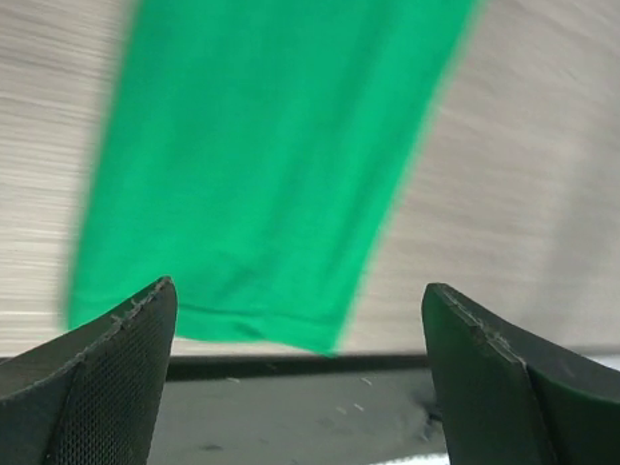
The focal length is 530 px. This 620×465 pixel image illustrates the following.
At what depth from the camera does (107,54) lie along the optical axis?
255mm

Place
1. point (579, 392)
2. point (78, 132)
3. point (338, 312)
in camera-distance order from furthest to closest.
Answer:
point (338, 312) → point (78, 132) → point (579, 392)

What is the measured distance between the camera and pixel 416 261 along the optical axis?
0.408 meters

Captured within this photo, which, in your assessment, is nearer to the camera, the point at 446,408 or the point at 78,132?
the point at 446,408

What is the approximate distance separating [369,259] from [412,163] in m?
0.076

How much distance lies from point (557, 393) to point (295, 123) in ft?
0.840

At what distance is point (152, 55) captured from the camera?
26.1cm

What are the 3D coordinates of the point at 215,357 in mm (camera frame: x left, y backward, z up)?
(64, -358, -85)

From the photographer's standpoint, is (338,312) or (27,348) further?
(338,312)

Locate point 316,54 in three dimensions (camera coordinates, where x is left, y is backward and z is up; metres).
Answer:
(-0.003, -0.299, 0.102)

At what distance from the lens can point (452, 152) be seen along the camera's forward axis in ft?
1.245

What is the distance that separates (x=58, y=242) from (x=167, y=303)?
16.8 cm

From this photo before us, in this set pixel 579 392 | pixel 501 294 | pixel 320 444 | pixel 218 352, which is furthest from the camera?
pixel 501 294

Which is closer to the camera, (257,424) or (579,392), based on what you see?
(579,392)

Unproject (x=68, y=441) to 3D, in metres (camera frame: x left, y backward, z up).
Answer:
(0.038, -0.083, -0.033)

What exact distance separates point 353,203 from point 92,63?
0.180m

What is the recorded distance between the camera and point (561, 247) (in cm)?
48.7

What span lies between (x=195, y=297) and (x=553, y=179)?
12.32 inches

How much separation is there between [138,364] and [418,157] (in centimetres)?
28.7

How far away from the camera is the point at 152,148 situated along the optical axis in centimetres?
27.9

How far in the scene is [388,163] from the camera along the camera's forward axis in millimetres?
357

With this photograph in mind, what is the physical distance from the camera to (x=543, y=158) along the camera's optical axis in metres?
0.425

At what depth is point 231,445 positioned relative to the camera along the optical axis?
392 mm
